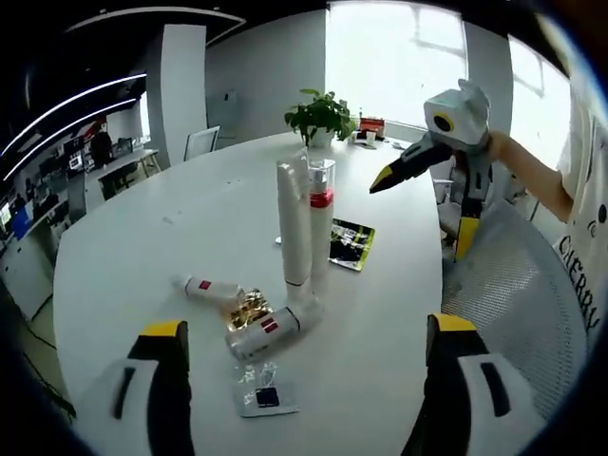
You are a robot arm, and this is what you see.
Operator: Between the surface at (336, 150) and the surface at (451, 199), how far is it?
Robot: Approx. 1.131 metres.
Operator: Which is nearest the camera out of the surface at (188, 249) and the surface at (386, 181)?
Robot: The surface at (386, 181).
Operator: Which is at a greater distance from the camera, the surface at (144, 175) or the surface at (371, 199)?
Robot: The surface at (144, 175).
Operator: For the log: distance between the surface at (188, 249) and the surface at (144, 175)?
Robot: Approx. 3.268 metres.
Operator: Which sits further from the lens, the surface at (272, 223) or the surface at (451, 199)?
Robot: The surface at (451, 199).
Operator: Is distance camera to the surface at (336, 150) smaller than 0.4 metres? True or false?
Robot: False.
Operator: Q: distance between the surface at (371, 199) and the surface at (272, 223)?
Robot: Approx. 0.275 metres.
